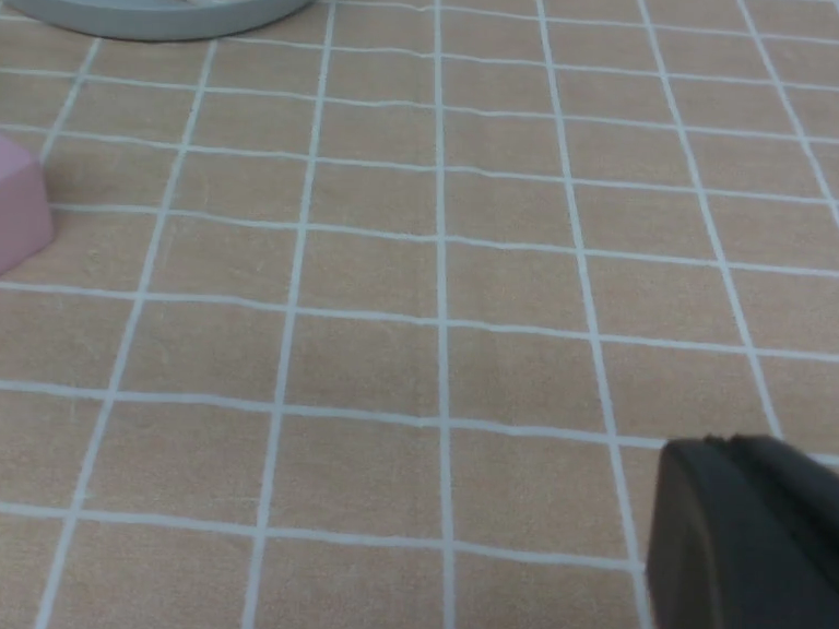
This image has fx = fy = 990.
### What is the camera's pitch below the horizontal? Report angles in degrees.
46°

